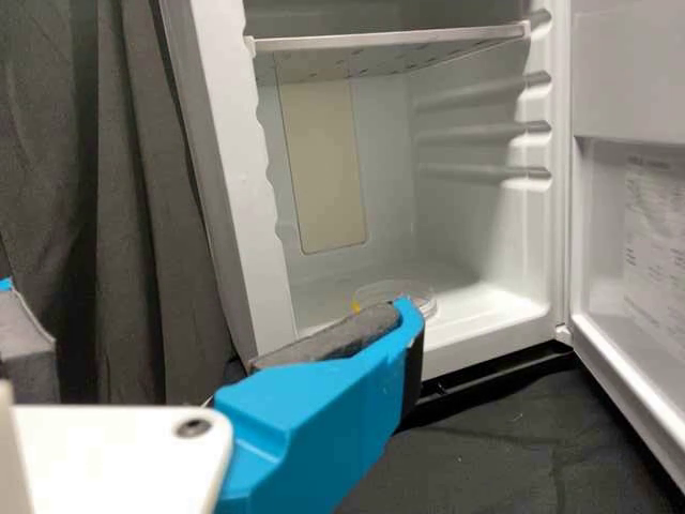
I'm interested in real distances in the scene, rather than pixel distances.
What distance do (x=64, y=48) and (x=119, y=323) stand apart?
1.394 feet

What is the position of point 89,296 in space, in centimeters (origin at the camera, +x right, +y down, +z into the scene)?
(-41.0, 7.0, 79.5)

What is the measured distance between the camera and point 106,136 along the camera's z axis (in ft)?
2.386

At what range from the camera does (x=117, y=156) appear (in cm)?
73.6

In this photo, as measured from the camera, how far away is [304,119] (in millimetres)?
622

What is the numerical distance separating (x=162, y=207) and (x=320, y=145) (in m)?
0.286

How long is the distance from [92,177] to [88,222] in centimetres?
7.2

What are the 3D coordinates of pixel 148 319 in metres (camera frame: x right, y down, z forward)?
(-0.316, 0.110, 0.801)

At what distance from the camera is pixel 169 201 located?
2.484ft

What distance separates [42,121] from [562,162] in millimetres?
715

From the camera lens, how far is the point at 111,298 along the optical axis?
0.783 metres

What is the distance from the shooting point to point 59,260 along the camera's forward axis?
2.522 feet

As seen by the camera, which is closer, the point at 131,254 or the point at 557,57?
the point at 557,57

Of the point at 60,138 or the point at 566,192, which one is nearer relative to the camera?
the point at 566,192

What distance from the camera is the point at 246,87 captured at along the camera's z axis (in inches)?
13.16

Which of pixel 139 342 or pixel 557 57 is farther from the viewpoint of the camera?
pixel 139 342

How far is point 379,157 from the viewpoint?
674mm

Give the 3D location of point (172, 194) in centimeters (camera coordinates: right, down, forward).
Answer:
(-26.0, -9.2, 75.7)

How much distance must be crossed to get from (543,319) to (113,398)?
2.305 feet

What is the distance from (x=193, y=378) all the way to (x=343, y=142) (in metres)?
0.480

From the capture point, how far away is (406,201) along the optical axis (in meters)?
0.706
